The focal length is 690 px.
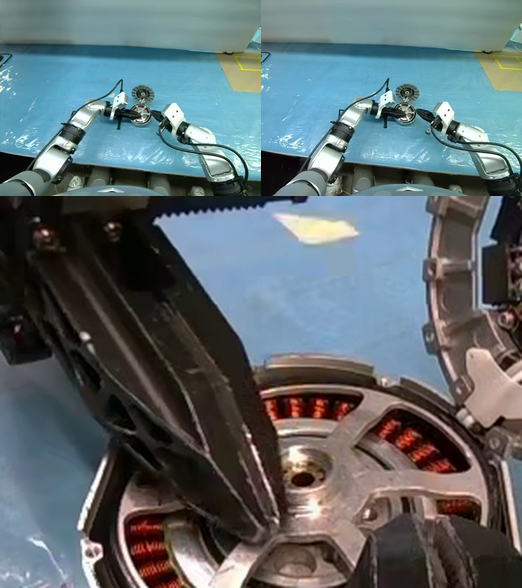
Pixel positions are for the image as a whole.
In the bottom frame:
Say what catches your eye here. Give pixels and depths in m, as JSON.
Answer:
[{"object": "spoked rotor", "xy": [302, 508], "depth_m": 0.137}]

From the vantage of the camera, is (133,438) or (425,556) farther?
(133,438)

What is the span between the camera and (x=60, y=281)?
5.87 inches

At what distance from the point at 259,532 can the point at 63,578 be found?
75 millimetres

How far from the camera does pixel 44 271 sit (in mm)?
150

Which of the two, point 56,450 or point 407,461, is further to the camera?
point 56,450

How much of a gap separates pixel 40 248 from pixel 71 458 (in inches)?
3.08

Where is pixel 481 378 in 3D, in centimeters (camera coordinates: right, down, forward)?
(5.1, -0.3, 15.5)

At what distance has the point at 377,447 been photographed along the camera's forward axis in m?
0.160

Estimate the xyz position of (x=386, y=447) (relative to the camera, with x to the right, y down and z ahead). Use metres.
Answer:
(0.030, 0.013, 0.160)

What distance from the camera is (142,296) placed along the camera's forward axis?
0.147 m

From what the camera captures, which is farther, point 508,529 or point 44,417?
point 44,417

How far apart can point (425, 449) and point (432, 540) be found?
0.078 meters

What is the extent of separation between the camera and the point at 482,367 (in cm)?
15.5

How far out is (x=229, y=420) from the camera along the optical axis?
5.38 inches

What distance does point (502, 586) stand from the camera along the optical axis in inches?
2.80

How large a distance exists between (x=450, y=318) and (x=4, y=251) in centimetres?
10.2

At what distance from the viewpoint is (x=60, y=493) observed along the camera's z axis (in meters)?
0.202
